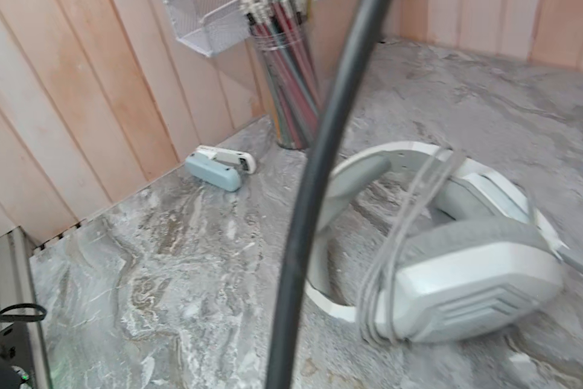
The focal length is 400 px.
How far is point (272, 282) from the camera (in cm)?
41.5
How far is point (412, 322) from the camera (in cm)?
27.3
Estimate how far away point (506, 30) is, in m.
0.602
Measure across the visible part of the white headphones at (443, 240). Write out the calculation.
Actual size ≈ 14.5 cm
Endpoints: (420, 341), (462, 161)
Size in pixels = √((462 - 420)² + (341 - 161)²) = 185 px
